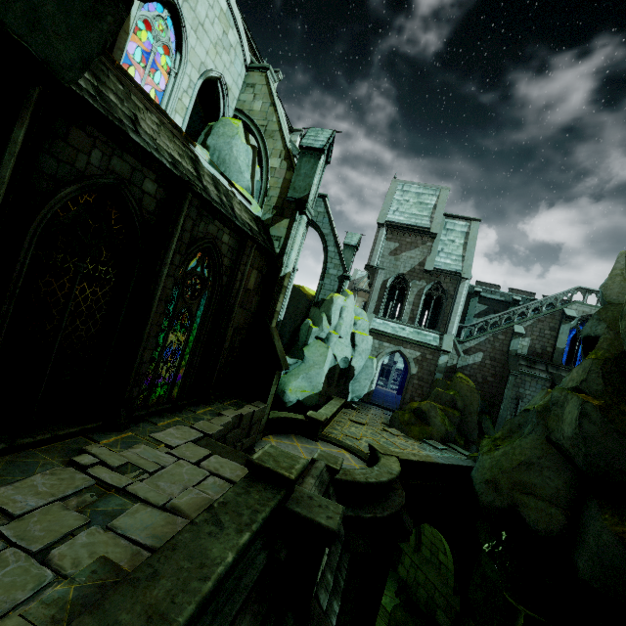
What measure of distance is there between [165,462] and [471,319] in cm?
2916

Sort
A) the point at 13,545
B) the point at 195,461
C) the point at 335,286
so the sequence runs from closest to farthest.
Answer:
the point at 13,545
the point at 195,461
the point at 335,286

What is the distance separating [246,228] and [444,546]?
17626 millimetres

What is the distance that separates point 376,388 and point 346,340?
1548 centimetres

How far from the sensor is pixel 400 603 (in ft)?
51.3

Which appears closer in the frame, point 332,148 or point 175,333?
point 175,333

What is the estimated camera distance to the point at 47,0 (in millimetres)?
2922

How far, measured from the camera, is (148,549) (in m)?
4.07

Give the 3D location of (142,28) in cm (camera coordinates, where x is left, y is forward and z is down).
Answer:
(1148, 2105, -1911)

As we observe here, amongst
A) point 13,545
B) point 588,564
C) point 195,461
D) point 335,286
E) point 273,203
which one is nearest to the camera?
point 13,545

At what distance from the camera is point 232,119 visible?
44.6ft

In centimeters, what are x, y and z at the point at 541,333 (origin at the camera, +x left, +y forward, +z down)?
(-1876, 2570, 165)

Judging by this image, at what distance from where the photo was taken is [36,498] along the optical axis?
4359mm

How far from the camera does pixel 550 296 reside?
1011 inches

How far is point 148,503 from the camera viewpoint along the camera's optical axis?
16.1 feet

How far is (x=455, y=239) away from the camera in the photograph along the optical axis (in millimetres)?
28812

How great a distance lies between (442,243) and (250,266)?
22967 mm

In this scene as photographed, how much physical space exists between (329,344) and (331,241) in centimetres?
828

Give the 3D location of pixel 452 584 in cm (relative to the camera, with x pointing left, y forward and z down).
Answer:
(-664, 1491, 1293)

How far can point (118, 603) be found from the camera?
262 centimetres

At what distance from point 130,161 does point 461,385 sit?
24.1 metres

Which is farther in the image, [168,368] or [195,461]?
[168,368]

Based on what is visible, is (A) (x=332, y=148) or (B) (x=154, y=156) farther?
(A) (x=332, y=148)
